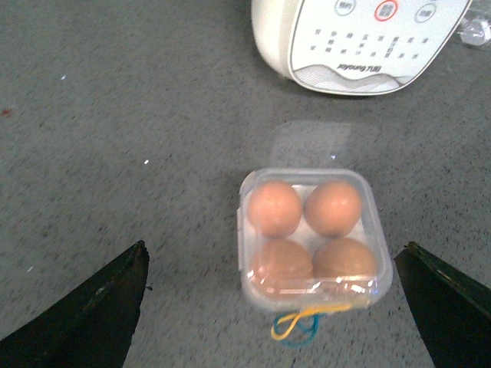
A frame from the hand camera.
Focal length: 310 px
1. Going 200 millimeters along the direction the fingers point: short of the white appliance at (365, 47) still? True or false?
true
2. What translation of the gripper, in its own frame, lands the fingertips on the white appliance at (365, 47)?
The gripper should go 4.2 inches to the right, 1.6 inches up and 9.6 inches forward.
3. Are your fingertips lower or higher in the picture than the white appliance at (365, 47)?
In the picture, the fingertips appear lower than the white appliance at (365, 47).
